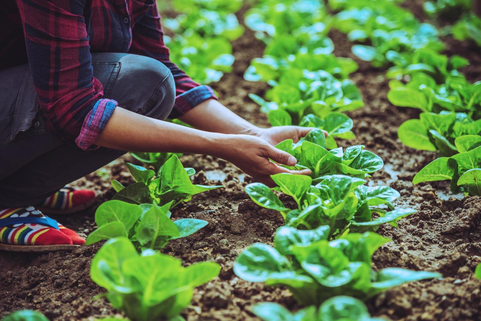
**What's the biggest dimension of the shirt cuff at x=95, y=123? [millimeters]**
108 millimeters.

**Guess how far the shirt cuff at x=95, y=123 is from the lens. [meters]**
1.32 meters.

